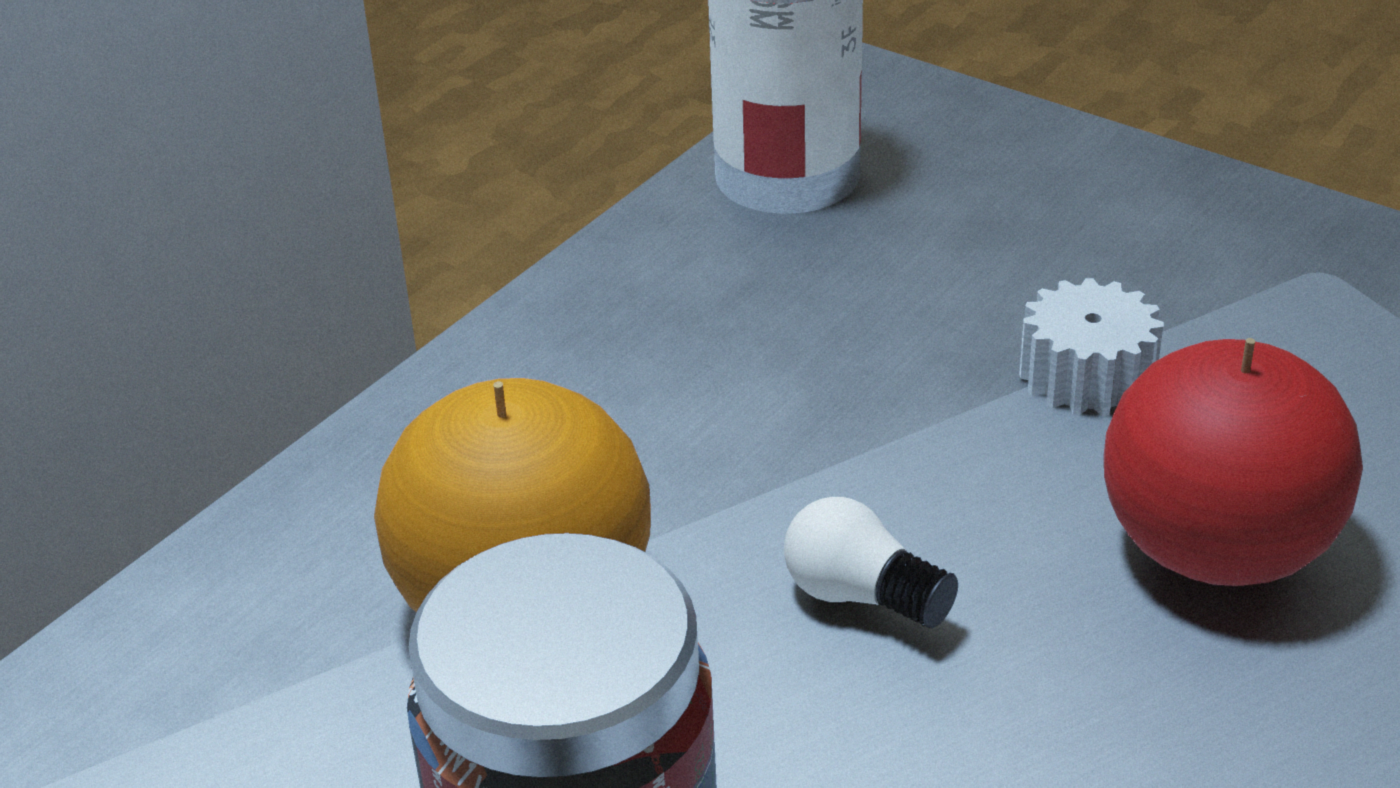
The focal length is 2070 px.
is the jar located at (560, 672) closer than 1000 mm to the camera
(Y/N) Y
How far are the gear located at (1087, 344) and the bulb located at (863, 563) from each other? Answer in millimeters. Just about 122 mm.
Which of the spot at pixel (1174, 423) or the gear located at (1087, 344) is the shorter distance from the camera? The spot at pixel (1174, 423), it seems.
